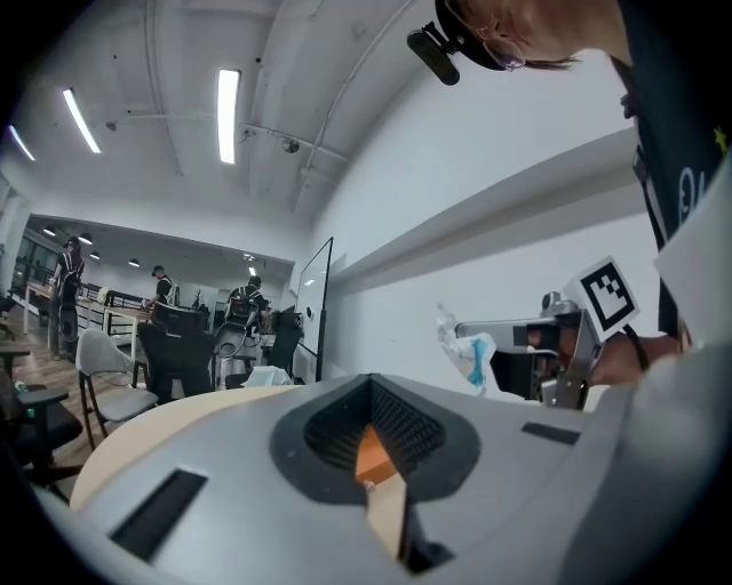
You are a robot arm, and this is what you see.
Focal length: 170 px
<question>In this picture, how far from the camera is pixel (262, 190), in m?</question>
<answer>2.59</answer>
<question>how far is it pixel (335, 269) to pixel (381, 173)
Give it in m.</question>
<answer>0.86</answer>
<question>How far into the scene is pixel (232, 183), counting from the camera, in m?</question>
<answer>2.39</answer>
